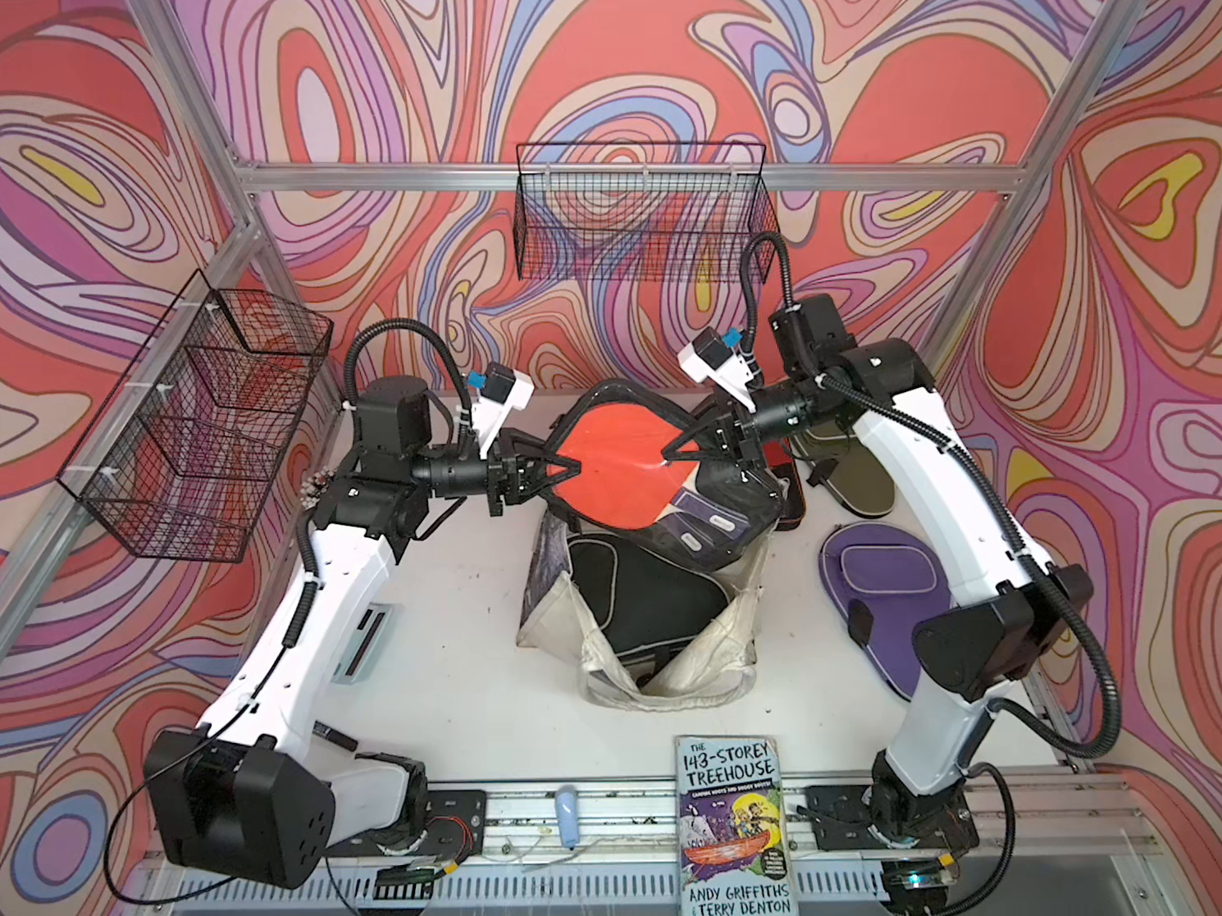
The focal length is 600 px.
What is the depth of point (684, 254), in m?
1.037
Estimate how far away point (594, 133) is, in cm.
88.7
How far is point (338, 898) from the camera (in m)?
0.694
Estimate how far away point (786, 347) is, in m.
0.621
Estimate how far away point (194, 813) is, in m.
0.420
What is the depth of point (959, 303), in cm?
107.2
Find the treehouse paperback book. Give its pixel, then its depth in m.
(731, 858), 0.702 m
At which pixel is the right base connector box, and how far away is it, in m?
(913, 886), 0.715 m
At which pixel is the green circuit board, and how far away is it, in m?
(398, 882), 0.721 m
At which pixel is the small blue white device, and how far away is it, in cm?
(567, 796), 73.9 cm
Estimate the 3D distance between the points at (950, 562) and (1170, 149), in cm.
60.5
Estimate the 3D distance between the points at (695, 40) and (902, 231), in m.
0.466
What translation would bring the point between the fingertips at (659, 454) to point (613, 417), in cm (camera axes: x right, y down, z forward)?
-5.3, -3.9, -3.8
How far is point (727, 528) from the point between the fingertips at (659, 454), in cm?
12.9
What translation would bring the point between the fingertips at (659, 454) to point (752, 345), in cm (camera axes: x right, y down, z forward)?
8.5, -10.9, -7.3
